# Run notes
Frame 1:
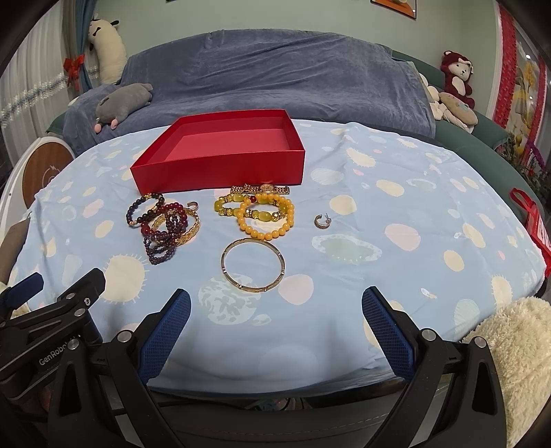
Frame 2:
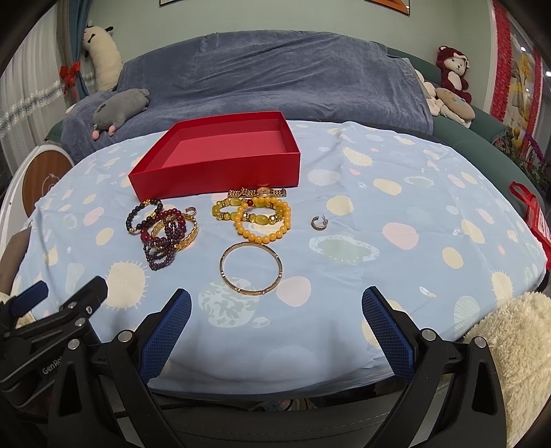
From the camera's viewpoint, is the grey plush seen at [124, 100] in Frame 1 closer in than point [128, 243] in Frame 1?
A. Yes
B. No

B.

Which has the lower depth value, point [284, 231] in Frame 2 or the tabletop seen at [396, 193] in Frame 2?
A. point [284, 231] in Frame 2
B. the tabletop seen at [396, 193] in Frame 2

A.

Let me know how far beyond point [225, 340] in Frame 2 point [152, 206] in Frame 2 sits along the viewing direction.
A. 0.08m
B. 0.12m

B.

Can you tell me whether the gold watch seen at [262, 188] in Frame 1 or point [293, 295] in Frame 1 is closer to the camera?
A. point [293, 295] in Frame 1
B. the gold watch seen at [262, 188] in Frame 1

A.

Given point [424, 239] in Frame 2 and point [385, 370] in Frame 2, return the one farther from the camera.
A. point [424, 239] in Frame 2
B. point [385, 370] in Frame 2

A.

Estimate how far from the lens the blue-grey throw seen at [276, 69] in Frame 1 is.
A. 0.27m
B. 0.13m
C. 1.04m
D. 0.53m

C.

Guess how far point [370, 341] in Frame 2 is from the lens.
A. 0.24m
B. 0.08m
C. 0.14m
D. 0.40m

C.

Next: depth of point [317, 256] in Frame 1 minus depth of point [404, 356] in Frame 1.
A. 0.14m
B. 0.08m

A.

